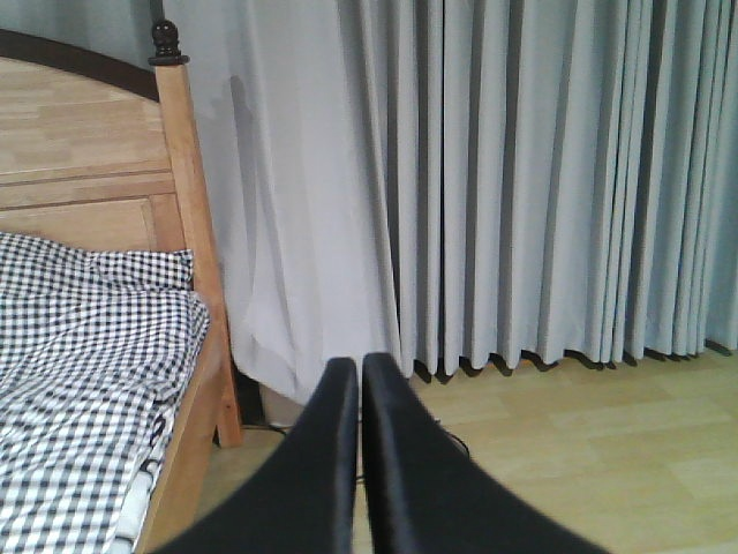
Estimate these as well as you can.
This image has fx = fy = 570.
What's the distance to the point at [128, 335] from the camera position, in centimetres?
~115.9 centimetres
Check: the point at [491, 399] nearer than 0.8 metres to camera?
no
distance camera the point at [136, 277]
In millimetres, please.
~1368 millimetres
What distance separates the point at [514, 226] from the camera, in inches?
~67.9 inches
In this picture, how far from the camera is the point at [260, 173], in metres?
~1.486 metres
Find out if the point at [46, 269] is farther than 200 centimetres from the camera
no
